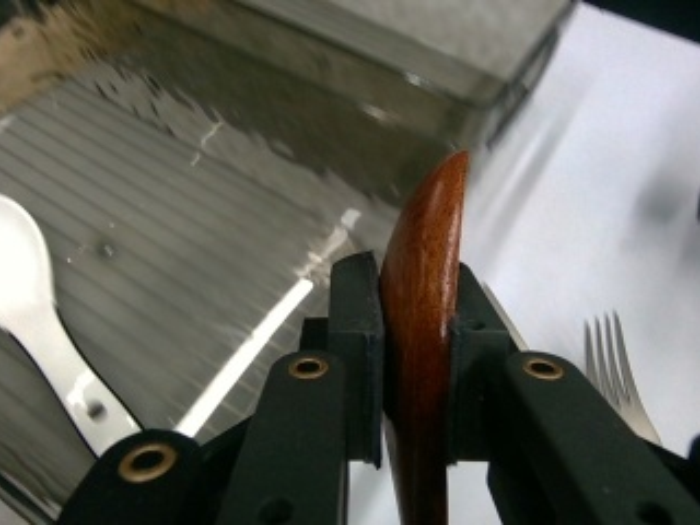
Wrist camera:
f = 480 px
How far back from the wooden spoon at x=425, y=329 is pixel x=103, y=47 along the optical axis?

Pixel x=103, y=47 sits 0.167 m further back.

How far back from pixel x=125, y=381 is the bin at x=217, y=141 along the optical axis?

The bin at x=217, y=141 sits 0.063 m further back.

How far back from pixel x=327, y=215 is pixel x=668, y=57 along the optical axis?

Pixel x=668, y=57 sits 0.115 m further back.

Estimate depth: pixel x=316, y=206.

Depth: 0.244 m.

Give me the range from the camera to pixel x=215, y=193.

It's 0.245 m away.

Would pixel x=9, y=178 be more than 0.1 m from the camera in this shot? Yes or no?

yes

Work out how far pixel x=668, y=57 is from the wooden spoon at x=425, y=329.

Looks like 0.399 m.

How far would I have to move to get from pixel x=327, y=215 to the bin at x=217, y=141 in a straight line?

It's about 0.072 m.

